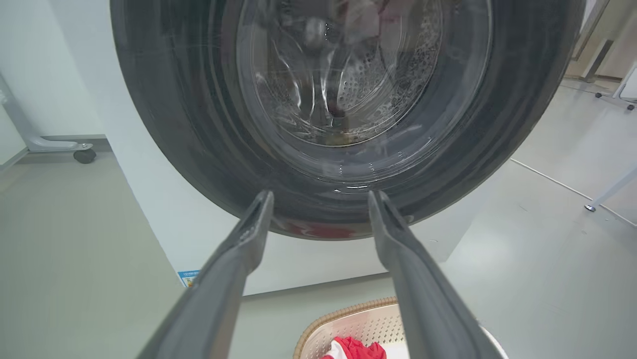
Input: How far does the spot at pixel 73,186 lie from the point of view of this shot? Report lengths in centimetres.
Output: The spot at pixel 73,186 sits about 74.6 centimetres away.
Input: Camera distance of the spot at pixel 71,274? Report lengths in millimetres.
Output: The spot at pixel 71,274 sits about 523 millimetres away.
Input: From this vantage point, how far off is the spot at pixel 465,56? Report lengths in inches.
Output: Maybe 11.4 inches.
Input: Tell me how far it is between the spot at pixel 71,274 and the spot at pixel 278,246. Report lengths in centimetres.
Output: Somewhere around 51.4 centimetres.
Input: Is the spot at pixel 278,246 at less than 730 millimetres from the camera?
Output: Yes
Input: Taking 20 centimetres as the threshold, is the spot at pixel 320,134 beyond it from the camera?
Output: Yes
